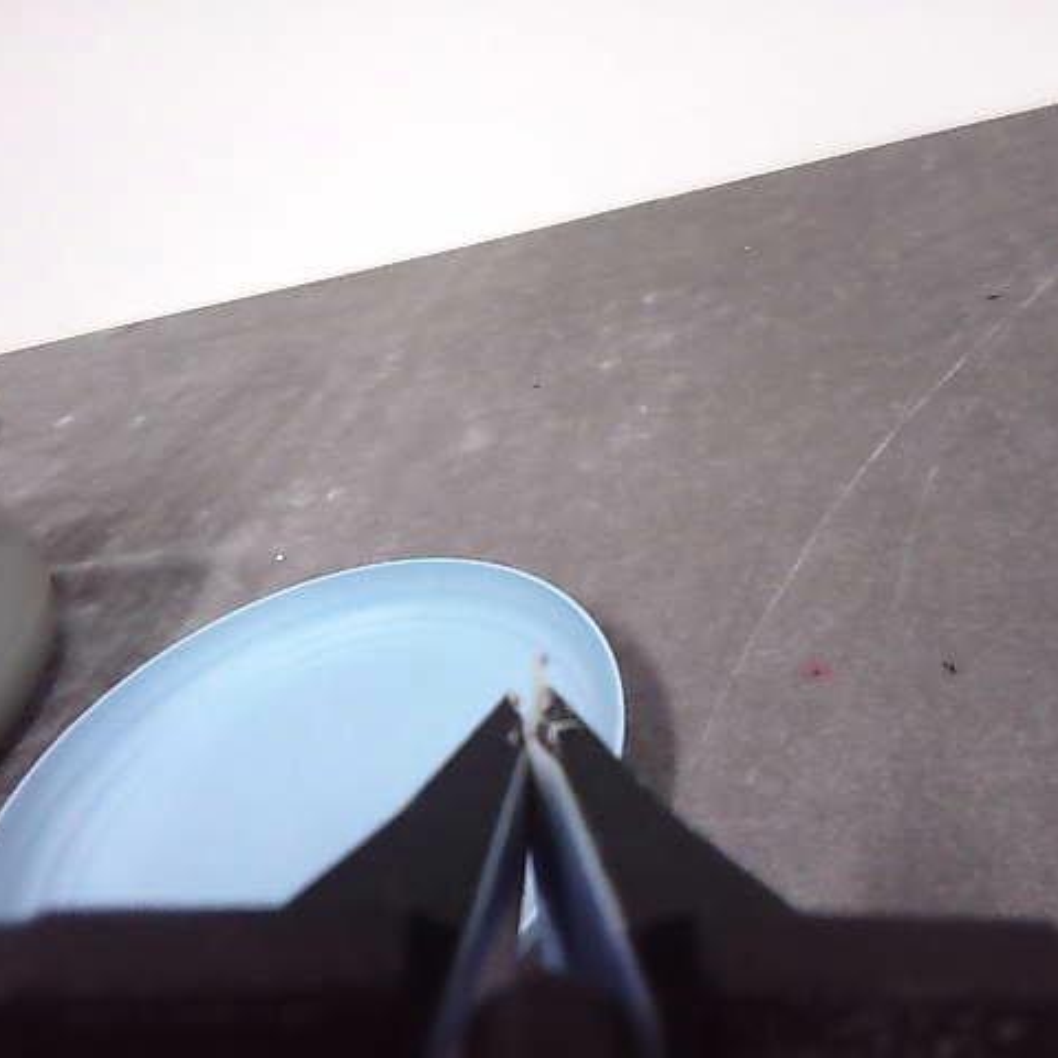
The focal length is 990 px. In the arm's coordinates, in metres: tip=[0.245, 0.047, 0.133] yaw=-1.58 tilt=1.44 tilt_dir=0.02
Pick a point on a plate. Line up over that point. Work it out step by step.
Plate: pixel (250, 752)
Where the gripper would land: below the picture
Gap right in the picture ≈ -0.124 m
Gap up in the picture ≈ 0.153 m
Picture right, in the arm's axes = (cos(yaw), sin(yaw)) = (cos(-1.58), sin(-1.58)) = (-0.009, -1.000)
Picture up, in the arm's axes = (-sin(yaw), cos(yaw)) = (1.000, -0.009)
Move = gap right × picture right + gap up × picture up = -0.124 × (-0.009, -1.000) + 0.153 × (1.000, -0.009) = (0.154, 0.123) m
New position = tip + move = (0.245, 0.047) + (0.154, 0.123) = (0.399, 0.170) m
Distance to move = √(0.154² + 0.123²) = 0.197 m
Lined up to begin with (within 0.02 m)? 0.197 ≥ 0.02, so no
